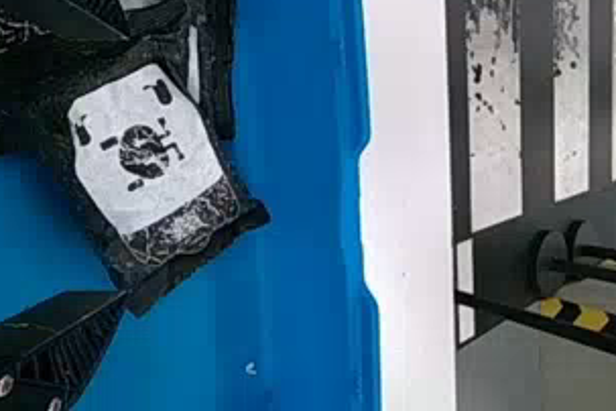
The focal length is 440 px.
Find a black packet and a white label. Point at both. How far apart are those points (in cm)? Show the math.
Black packet: at (86, 102), depth ≈ 18.2 cm
White label: at (149, 165), depth ≈ 19.5 cm
Gap across the image ≈ 3.4 cm
Depth gap = 19.5 - 18.2 = 1.3 cm
Total distance = sqrt(gap across the image^2 + depth gap^2) = sqrt(3.4^2 + 1.3^2) = 3.6 cm
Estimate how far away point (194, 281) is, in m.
0.260
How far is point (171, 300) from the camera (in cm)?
25.2
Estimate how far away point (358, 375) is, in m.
0.240
